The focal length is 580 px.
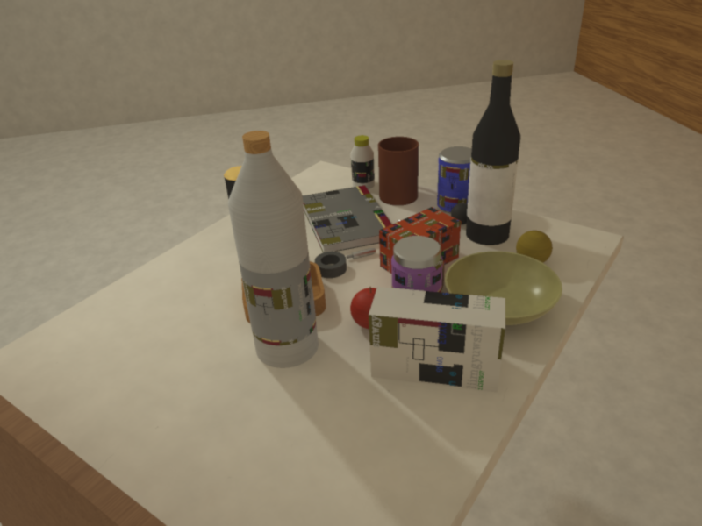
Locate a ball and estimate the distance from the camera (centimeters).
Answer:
(534,245), 91.1 centimeters

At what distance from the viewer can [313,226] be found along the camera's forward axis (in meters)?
1.056

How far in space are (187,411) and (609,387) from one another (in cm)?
144.8

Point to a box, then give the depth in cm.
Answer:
[437, 337], 69.1 cm

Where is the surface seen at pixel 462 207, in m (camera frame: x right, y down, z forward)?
(0.201, -0.101, 1.044)

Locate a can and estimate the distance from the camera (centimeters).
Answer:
(453,177), 105.8 centimeters

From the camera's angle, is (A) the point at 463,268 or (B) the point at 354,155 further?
(B) the point at 354,155

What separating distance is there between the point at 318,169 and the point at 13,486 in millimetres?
858

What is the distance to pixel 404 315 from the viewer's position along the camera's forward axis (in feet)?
2.268

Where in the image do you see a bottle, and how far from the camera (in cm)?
[273, 256], 67.7 cm

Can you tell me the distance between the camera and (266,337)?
0.751m

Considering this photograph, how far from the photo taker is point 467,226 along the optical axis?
3.352ft

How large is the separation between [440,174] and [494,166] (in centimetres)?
16.7

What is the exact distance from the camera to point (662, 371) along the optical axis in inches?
71.00

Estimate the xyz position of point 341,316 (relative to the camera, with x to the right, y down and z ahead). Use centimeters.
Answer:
(-1.4, 7.9, 86.2)

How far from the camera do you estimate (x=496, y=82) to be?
2.869 feet

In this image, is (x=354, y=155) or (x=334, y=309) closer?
(x=334, y=309)

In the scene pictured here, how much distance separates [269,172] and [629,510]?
51.54 inches

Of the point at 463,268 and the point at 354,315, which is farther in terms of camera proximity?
the point at 463,268

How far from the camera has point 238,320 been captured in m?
0.866

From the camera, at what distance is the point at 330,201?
1.135m
